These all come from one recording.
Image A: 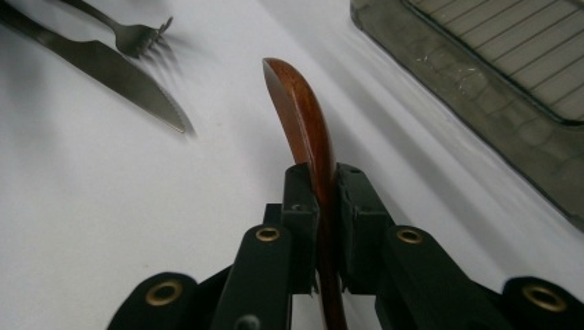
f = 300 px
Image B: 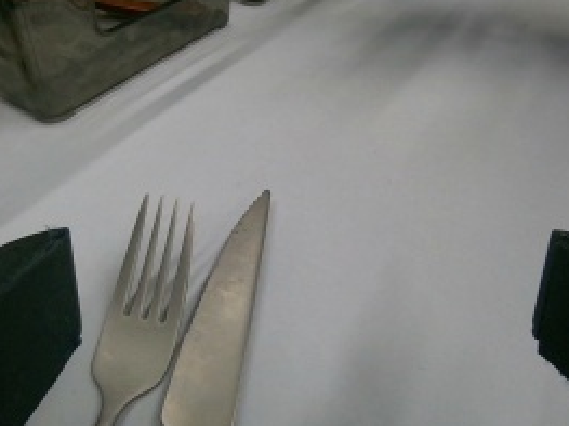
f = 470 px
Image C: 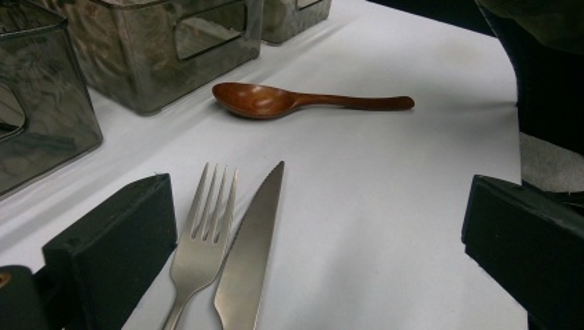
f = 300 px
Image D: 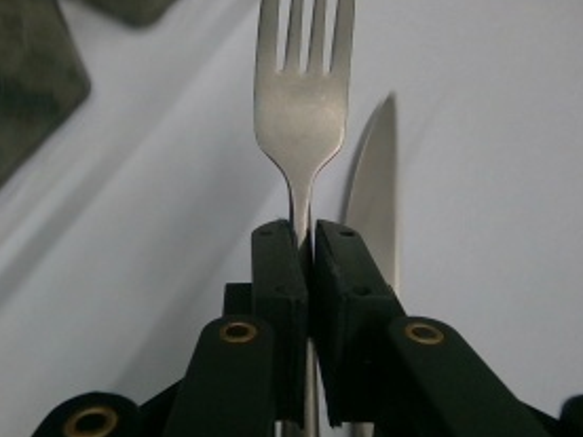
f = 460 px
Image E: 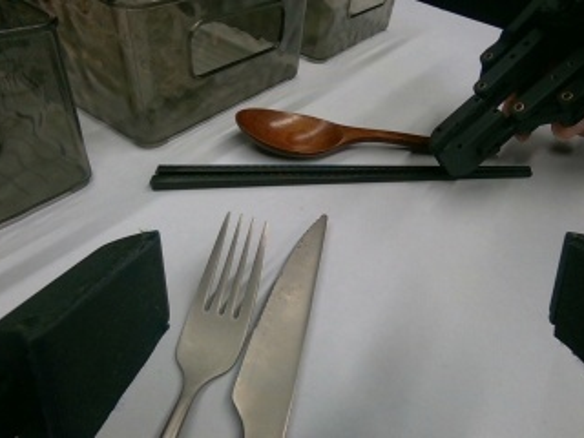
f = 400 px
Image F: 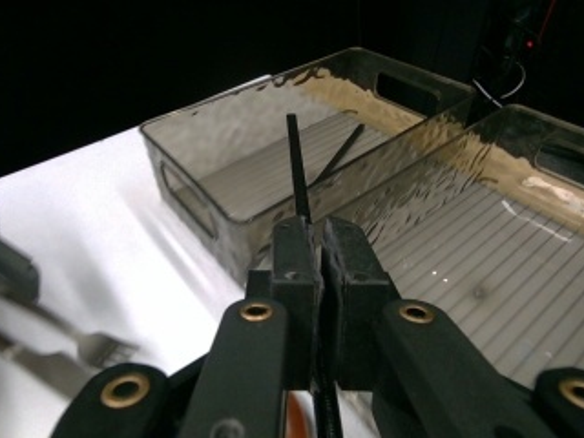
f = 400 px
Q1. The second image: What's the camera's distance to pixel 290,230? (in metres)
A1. About 0.190 m.

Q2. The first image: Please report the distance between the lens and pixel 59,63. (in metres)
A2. About 0.179 m.

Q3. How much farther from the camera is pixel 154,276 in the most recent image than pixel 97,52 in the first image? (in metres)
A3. 0.136 m.

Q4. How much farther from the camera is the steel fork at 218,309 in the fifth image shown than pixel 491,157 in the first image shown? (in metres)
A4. 0.042 m.

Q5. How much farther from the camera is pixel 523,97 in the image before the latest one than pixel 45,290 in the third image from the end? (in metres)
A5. 0.057 m.

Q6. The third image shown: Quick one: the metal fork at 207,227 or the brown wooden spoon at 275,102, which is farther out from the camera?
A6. The brown wooden spoon.

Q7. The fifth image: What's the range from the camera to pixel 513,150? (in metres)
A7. About 0.280 m.

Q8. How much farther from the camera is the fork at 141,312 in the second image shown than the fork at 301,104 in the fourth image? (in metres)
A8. 0.033 m.

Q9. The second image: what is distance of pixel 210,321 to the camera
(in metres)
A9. About 0.153 m.

